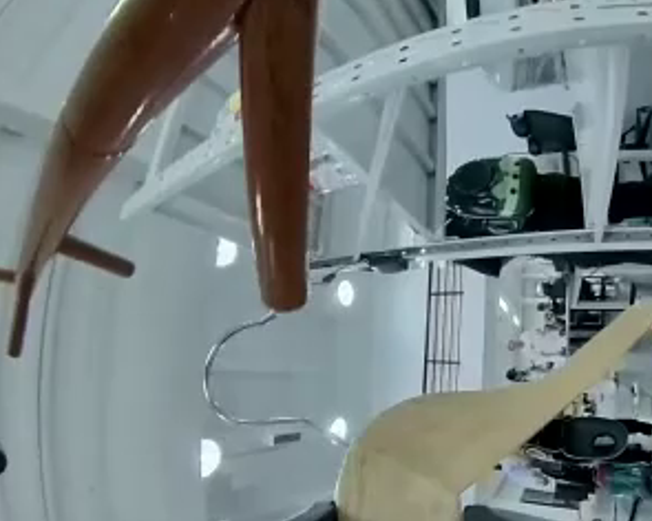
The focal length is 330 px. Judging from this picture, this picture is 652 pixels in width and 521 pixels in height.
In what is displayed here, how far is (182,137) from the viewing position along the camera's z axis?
835 millimetres

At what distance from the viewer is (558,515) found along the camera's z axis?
3.195 meters

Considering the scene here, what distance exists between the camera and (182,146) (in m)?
0.830

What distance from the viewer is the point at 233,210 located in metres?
0.943

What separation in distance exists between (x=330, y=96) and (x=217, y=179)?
1.939 feet

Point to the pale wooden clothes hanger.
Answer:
[423, 493]

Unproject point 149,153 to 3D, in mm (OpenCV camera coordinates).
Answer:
(-886, -551, 1666)

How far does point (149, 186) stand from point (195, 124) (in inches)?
8.86

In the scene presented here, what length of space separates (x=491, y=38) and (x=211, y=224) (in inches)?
31.47

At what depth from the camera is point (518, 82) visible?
0.858m

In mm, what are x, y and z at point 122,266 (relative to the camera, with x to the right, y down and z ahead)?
(-216, -1, 347)

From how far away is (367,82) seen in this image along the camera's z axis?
14.63 inches

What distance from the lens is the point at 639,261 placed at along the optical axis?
3.569 ft

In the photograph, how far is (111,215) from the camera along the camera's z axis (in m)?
1.691
